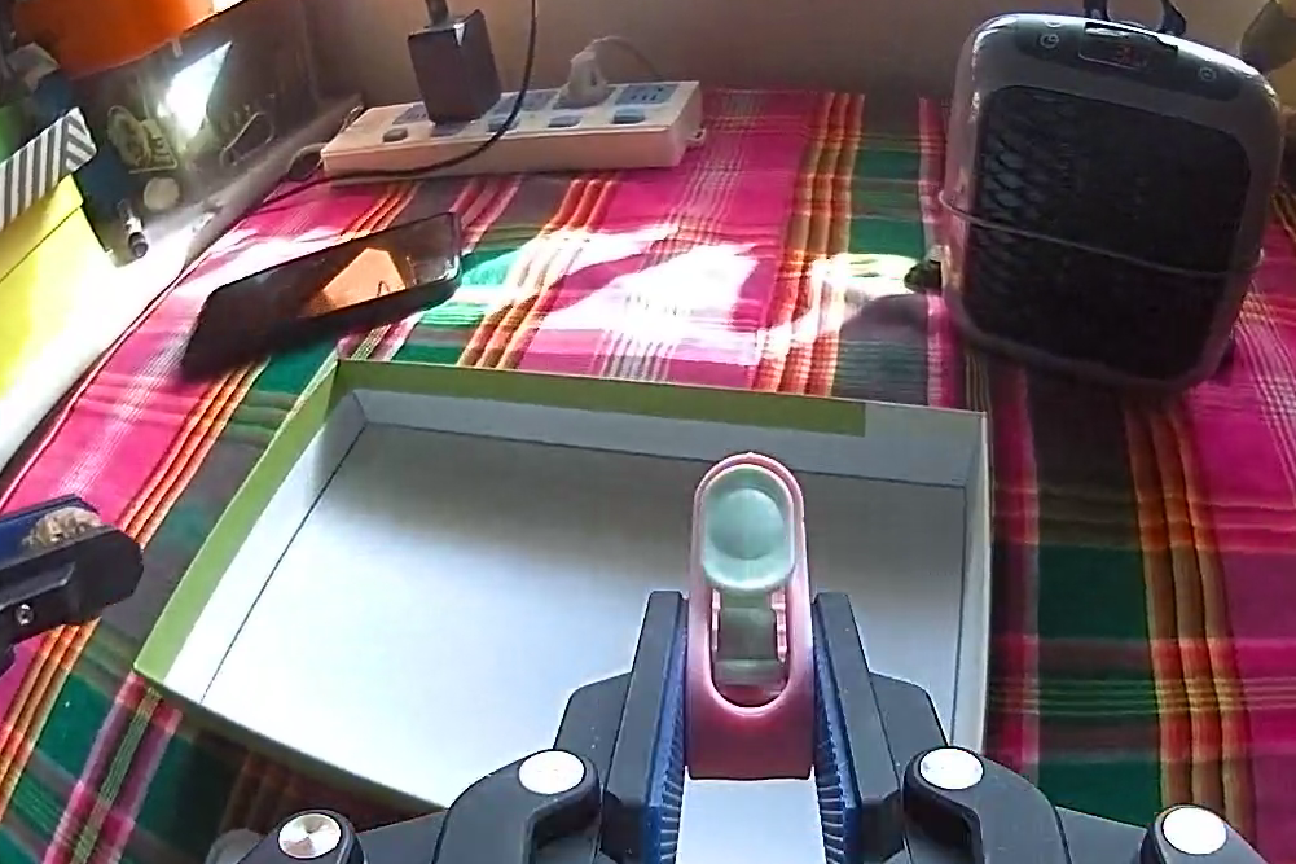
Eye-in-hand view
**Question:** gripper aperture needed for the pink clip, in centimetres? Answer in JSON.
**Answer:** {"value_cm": 1.7}

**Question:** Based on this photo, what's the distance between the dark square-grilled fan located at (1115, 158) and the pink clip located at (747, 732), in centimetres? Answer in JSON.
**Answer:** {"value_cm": 21.4}

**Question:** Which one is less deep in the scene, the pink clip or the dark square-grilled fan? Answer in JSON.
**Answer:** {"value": "pink clip"}

